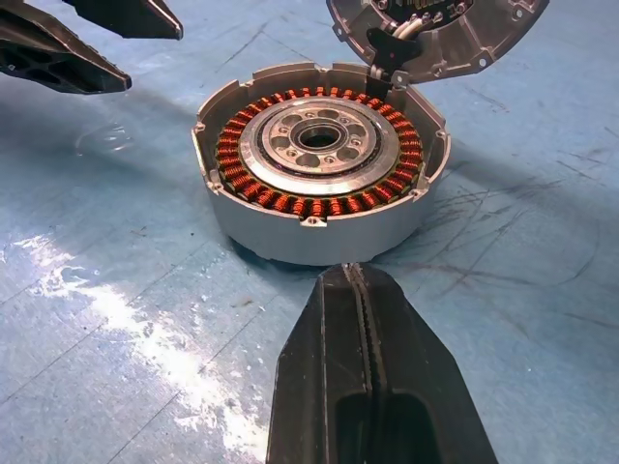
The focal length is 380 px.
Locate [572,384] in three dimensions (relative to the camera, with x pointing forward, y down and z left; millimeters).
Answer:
(120, 48, -85)

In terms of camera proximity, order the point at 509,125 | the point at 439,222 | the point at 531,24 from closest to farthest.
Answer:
the point at 531,24 < the point at 439,222 < the point at 509,125

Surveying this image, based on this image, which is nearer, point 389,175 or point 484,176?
point 389,175

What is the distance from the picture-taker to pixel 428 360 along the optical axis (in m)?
0.065

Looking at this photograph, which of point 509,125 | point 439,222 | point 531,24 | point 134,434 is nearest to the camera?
point 134,434

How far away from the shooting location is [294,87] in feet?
0.566

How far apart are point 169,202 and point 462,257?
0.122 m

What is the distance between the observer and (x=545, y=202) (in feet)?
0.560

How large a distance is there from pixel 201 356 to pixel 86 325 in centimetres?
4.1

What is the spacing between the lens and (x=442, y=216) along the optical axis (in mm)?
163

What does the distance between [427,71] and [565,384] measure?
0.406 feet

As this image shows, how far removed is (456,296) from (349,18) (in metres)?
0.123

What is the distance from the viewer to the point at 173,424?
109 millimetres

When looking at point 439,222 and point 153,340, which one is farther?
point 439,222

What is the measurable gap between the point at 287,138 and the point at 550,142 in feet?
0.477

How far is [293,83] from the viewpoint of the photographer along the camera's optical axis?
17.2cm

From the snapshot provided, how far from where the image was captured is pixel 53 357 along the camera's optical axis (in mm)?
119

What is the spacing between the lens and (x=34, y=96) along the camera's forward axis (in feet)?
0.673

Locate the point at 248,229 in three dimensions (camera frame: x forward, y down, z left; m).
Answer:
(0.128, -0.001, 0.019)

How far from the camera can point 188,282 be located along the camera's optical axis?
138mm

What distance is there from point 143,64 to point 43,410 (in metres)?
0.198

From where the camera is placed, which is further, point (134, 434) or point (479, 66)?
point (479, 66)

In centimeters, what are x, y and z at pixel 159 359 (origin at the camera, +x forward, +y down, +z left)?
(12.0, 4.0, 4.6)
